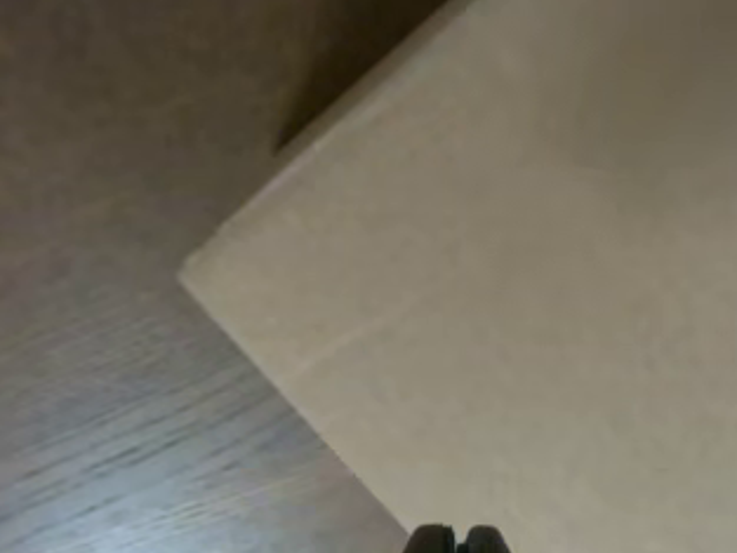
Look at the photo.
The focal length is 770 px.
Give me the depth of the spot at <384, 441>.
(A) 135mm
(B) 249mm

A

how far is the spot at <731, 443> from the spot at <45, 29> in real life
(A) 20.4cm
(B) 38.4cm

A

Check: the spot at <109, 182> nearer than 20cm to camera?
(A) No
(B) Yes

A

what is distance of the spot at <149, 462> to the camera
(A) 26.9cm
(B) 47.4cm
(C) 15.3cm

A

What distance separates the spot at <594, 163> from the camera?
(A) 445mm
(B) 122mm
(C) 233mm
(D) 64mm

B

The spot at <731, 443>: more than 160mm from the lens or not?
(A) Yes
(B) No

B

